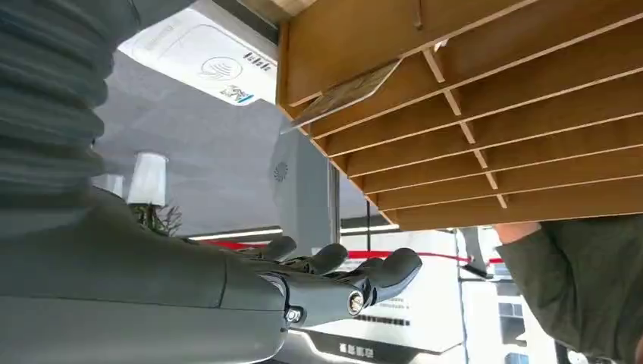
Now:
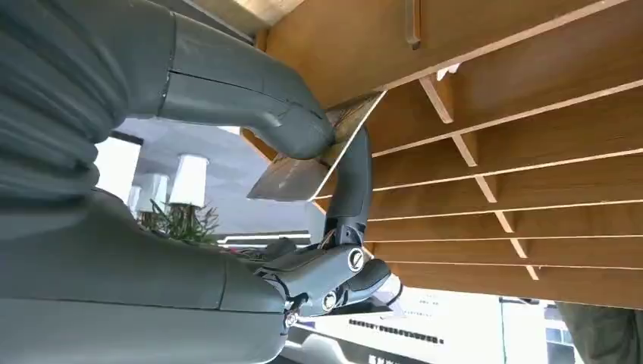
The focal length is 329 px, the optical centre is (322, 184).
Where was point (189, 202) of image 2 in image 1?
[150, 202]
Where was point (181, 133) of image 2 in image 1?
[138, 129]
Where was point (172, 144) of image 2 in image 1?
[128, 142]
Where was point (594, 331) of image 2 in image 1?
[540, 284]
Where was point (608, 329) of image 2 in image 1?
[551, 281]
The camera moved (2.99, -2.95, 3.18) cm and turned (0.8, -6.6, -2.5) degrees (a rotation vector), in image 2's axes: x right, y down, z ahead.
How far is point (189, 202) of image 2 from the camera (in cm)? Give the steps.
Match in image 1: (150, 202)
Lens distortion: small
Without the rotation = (150, 202) rotated by (-0.8, 6.6, 2.5) degrees = (195, 199)
Parallax in x = 195 - 189 = 6 px, too small to triangulate
Estimated depth ≈ 271.0 cm
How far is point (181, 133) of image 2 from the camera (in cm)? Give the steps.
Match in image 1: (138, 129)
Lens distortion: small
Without the rotation = (138, 129) rotated by (-0.8, 6.6, 2.5) degrees = (188, 130)
Parallax in x = 188 - 181 = 7 px, too small to triangulate
Estimated depth ≈ 240.6 cm
